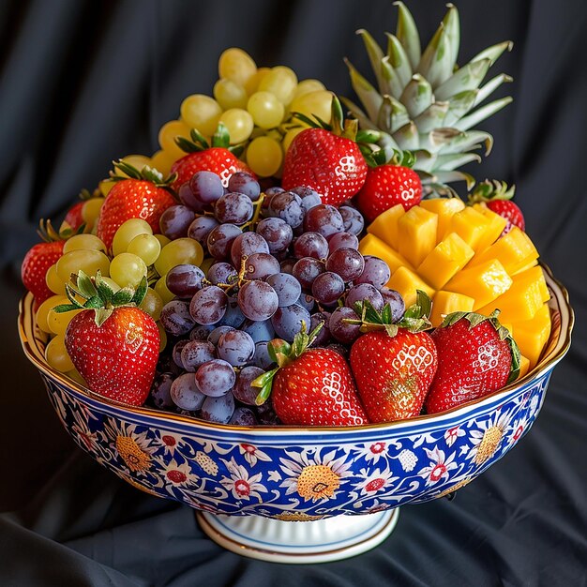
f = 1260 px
Operator: How far from the diced mango cube at column 520, row 297 is the fruit bowl at column 300, row 459?
Robot: around 15.8 centimetres
Operator: Is the width of the diced mango cube at column 520, row 297 above 3 centimetres?
Robot: no
Operator: Jaw opening for the yellow mango chunk at column 509, row 251?
Robot: around 2.2 centimetres
Operator: camera to the yellow mango chunk at column 509, row 251 distance pls
Robot: around 68.2 centimetres
